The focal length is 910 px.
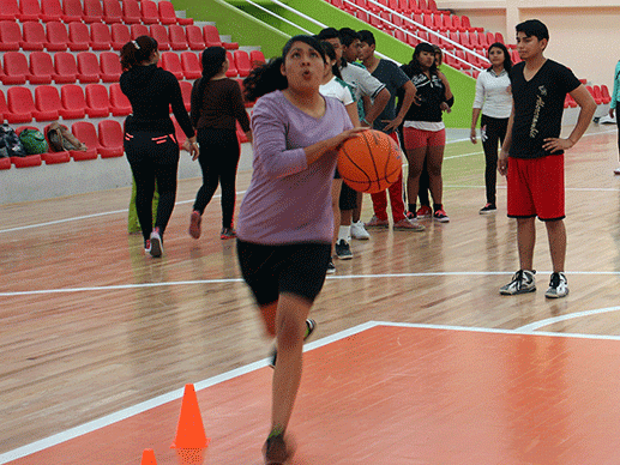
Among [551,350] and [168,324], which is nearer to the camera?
[551,350]

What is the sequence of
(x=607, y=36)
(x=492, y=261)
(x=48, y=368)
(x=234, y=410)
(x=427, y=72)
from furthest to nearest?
(x=607, y=36) → (x=427, y=72) → (x=492, y=261) → (x=48, y=368) → (x=234, y=410)

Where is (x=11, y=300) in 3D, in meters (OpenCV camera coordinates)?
(-1.99, 0.45, 6.05)

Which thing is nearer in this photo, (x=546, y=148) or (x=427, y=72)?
(x=546, y=148)

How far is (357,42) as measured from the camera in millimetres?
7073

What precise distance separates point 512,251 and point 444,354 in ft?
9.52

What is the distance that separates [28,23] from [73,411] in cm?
1099

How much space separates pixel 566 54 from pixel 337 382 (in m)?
23.1

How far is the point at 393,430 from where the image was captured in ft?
11.0

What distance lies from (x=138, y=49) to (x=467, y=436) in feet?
16.0

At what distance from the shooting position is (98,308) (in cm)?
570

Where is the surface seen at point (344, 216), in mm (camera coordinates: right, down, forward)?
(267, -124, 6990)

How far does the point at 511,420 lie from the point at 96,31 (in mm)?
12500

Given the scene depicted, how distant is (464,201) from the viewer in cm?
997

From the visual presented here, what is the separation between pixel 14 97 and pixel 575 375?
10.1 meters

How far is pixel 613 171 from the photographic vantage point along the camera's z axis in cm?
1203

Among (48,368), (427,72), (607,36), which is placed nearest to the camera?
(48,368)

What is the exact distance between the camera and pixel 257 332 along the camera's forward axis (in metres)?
4.91

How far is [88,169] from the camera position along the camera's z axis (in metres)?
12.4

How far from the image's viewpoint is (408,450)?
10.4 ft

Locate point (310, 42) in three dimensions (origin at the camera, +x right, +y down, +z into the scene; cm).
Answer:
(0, -66, 317)

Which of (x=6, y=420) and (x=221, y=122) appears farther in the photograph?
(x=221, y=122)

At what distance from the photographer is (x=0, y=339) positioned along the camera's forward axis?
5.03m
